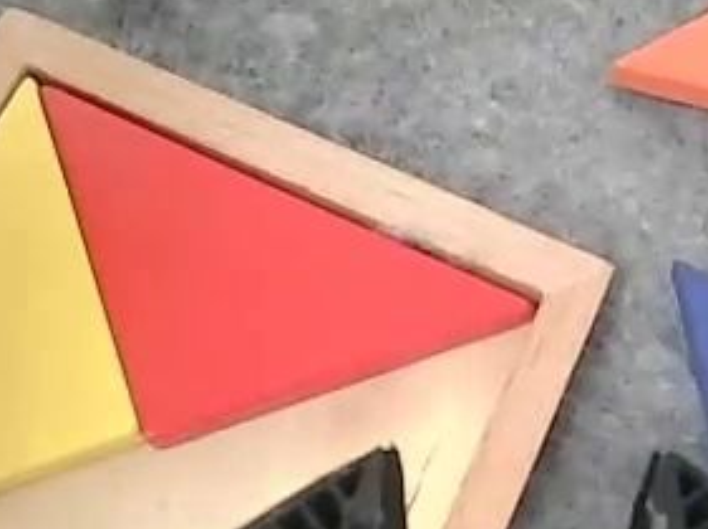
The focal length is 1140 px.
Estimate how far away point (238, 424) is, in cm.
19.9
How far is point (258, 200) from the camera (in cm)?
20.4
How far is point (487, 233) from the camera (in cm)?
20.9
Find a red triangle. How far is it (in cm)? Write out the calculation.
Location: (255, 303)
Edges: (180, 439), (290, 194)
Apparent span = √((290 - 180)² + (439 - 194)²) = 269 px
Real span ≈ 4.7 cm
Distance = focal length × real span / apparent span = 1140 × 4.7 / 269 = 19.9 cm
